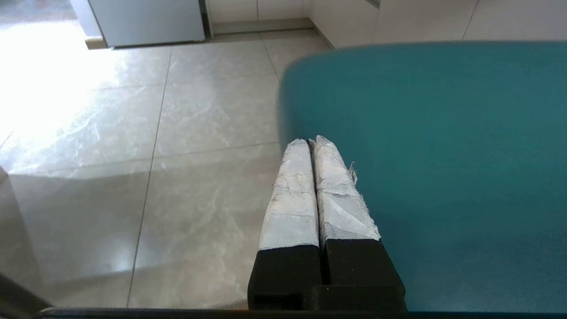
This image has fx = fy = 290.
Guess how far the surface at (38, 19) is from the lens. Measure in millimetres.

The camera is 2189 mm from the surface at (38, 19).

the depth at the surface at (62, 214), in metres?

0.904 m.

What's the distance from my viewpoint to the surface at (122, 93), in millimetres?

Somewhere near 1437 mm.

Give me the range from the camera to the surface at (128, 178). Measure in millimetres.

1022 mm.

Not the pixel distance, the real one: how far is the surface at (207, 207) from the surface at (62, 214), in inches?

Roughly 18.0 in in a straight line.

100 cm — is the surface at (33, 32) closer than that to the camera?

No.

